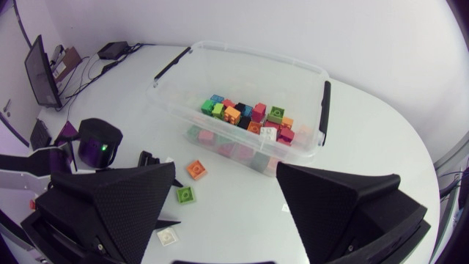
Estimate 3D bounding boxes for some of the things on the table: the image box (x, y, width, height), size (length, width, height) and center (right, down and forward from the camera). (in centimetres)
clear plastic storage box: [147, 41, 183, 134], [28.2, 19.5, 17.8], [1.2, -3.7, 32.3] cm

